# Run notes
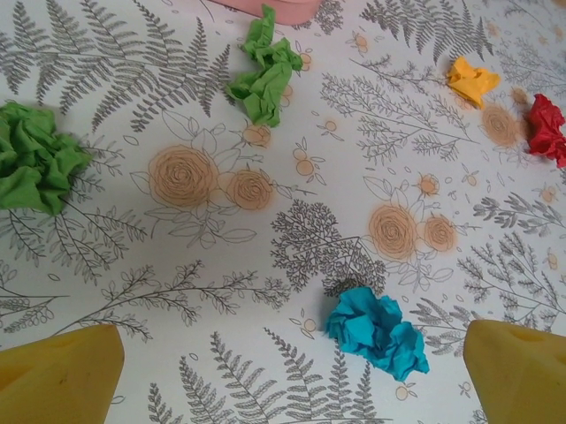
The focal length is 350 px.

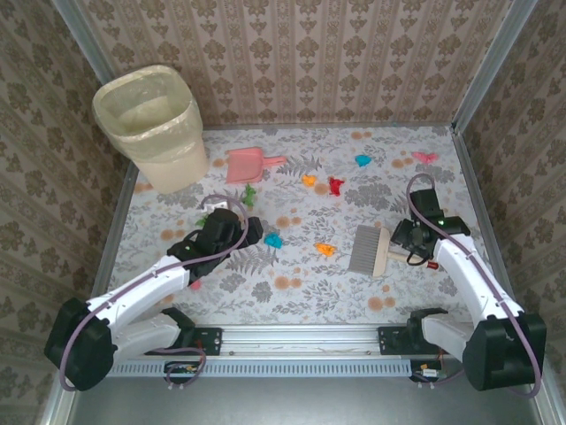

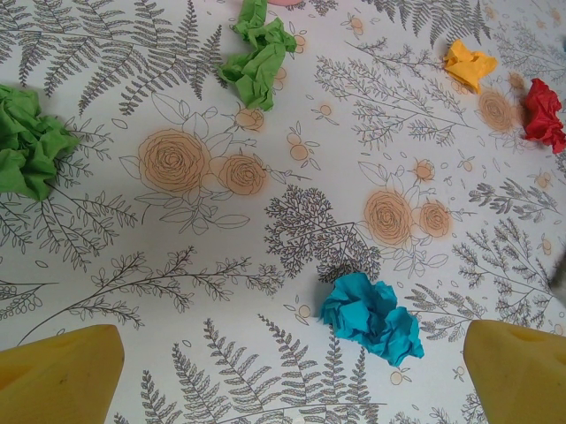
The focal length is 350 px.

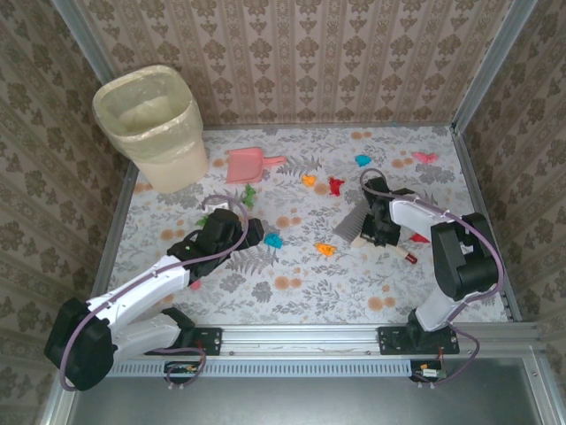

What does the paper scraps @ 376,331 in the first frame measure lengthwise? That's around 0.057 m.
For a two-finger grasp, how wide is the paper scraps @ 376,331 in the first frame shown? It measures about 0.037 m.
